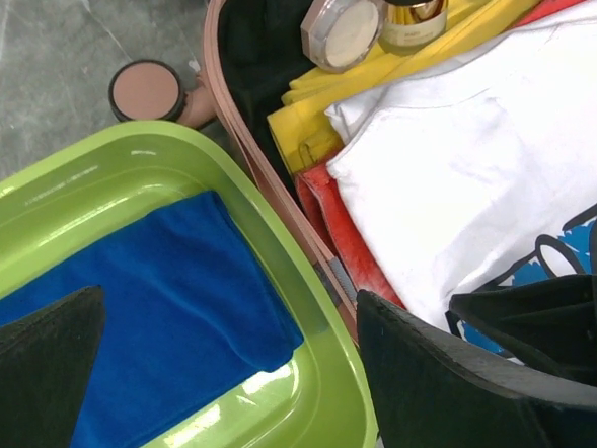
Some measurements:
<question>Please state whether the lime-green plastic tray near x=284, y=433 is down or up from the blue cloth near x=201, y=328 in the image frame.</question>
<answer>down</answer>
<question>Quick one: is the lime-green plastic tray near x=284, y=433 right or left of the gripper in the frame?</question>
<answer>right</answer>
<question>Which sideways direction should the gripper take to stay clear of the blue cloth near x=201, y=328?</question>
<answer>right</answer>
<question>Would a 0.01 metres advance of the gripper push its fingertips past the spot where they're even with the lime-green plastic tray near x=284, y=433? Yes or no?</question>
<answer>no</answer>
